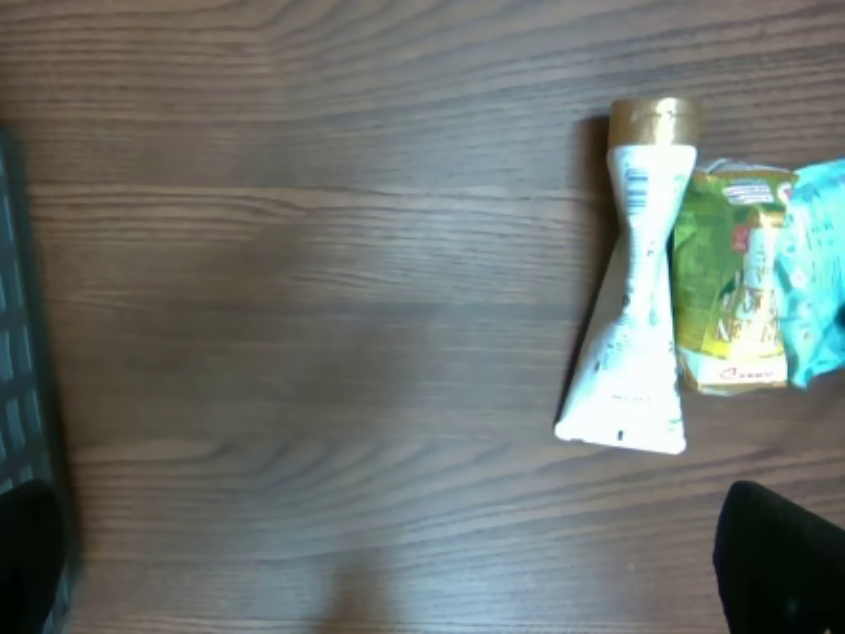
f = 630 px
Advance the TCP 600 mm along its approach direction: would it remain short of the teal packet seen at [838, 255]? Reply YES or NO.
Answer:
NO
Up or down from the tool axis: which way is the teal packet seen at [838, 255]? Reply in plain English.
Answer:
Move down.
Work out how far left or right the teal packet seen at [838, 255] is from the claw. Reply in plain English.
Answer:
275 mm right, more or less.
